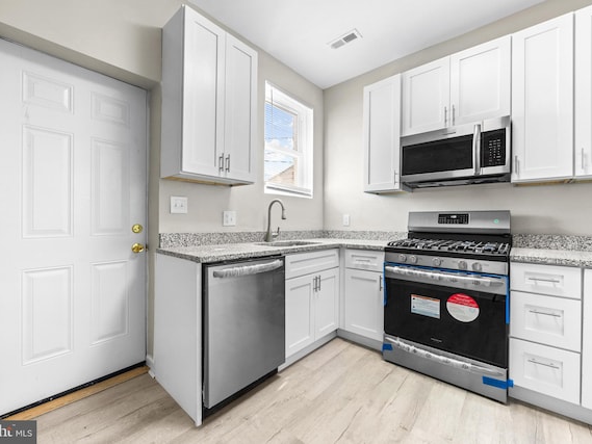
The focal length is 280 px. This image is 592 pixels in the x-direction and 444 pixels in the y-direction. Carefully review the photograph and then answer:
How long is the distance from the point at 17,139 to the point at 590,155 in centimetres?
348

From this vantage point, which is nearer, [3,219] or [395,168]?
[3,219]

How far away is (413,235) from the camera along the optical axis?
259cm

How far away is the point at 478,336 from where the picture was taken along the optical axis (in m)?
1.79

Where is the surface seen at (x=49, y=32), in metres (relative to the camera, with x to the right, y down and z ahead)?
(-1.38, -1.06, 1.56)

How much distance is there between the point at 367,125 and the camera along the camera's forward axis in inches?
109

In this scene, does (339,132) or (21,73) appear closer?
(21,73)

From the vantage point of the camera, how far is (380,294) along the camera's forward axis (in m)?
2.33

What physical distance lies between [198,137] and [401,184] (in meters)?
1.79

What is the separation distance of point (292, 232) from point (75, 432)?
217cm

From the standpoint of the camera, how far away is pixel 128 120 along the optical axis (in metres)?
2.01

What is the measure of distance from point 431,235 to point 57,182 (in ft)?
9.29

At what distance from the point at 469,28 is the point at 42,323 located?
392 cm

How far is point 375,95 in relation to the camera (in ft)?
8.84

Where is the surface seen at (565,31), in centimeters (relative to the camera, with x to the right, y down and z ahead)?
(178, -126, 181)

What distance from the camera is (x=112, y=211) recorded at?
1.94 metres

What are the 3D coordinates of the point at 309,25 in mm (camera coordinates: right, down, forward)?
(118, -1715, 2408)

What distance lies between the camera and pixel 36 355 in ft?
5.42

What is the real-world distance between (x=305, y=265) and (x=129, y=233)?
133 centimetres

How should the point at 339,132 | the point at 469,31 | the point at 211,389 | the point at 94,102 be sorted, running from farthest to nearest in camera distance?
the point at 339,132, the point at 469,31, the point at 94,102, the point at 211,389

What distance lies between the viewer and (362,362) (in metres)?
2.22

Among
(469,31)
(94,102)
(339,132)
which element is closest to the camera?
(94,102)
